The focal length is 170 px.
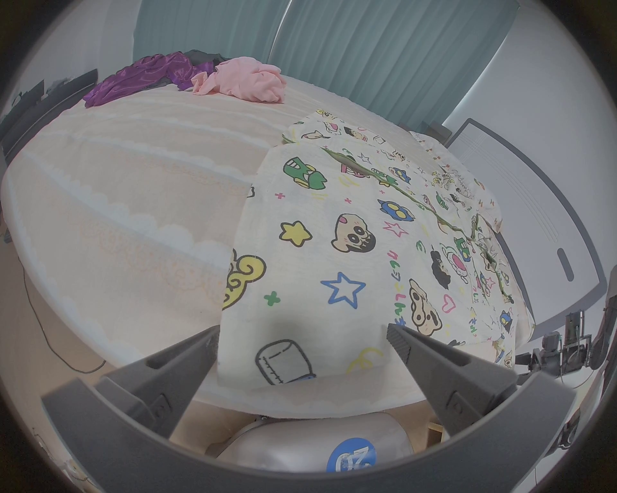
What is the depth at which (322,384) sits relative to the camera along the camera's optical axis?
7.9 centimetres

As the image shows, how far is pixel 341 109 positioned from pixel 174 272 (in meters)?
0.70

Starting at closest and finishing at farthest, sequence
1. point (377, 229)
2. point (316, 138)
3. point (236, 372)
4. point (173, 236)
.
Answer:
point (236, 372), point (173, 236), point (377, 229), point (316, 138)

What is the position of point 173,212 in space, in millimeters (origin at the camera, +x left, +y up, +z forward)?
(92, 23, 94)

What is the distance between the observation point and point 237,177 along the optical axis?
5.22 inches

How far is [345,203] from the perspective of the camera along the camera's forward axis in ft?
0.52

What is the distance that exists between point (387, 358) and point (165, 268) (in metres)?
0.15

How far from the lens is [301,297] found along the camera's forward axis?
0.10m

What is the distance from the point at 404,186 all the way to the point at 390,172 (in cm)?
3.9

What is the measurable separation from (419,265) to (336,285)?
103 millimetres

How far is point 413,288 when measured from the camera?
128mm

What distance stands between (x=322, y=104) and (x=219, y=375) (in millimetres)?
664

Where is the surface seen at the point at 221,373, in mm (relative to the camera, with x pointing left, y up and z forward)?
(42, -62, 62)

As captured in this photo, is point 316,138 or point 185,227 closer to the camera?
point 185,227

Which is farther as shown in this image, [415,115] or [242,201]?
[415,115]

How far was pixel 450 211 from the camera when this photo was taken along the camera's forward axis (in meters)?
0.30

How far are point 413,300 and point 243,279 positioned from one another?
131 millimetres

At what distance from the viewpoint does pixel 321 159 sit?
0.19 m

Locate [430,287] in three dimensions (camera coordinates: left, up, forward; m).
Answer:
(-0.123, -0.041, 0.140)

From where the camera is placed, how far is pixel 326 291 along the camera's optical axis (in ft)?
0.34

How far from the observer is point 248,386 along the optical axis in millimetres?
64

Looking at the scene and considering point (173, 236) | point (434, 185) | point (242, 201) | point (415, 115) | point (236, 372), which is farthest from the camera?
point (415, 115)

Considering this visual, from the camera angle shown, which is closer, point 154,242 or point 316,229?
point 154,242
